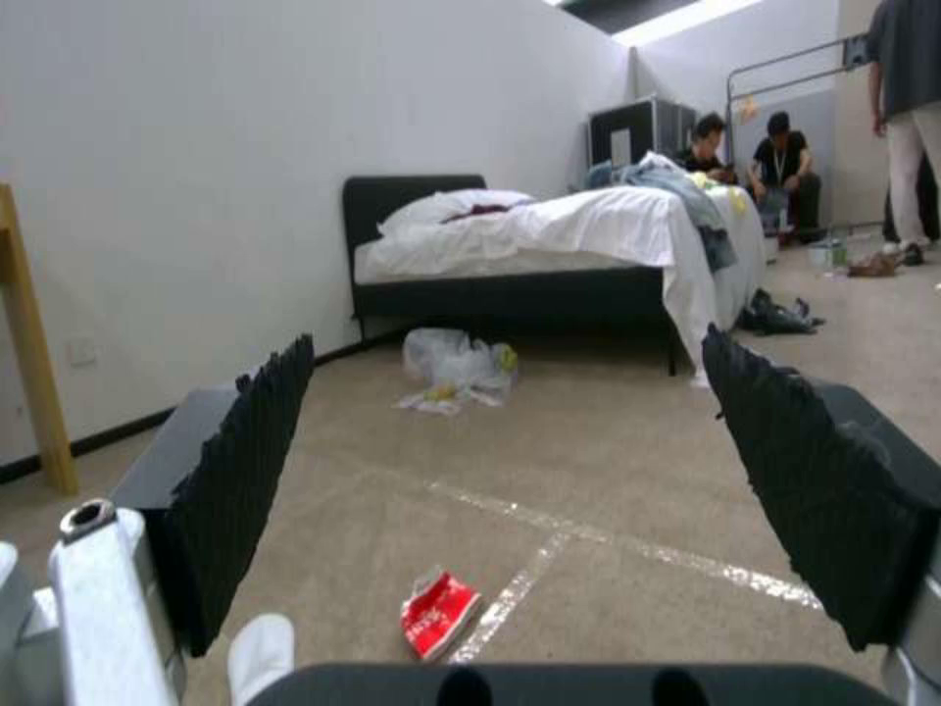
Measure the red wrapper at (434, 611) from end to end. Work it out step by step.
Real span ≈ 14.7 cm
Edge pixels: (411, 648), (456, 579)
Apparent span = sqrt((456 - 411)^2 + (648 - 579)^2) = 82 px
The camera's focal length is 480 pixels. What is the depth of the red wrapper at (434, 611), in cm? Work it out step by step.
Depth = focal length * real span / apparent span = 480 * 14.7 / 82 = 86.0 cm
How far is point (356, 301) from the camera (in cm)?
307.3
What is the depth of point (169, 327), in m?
2.24
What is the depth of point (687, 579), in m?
0.87
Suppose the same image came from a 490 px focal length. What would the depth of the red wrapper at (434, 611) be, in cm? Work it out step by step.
Depth = focal length * real span / apparent span = 490 * 14.7 / 82 = 87.8 cm
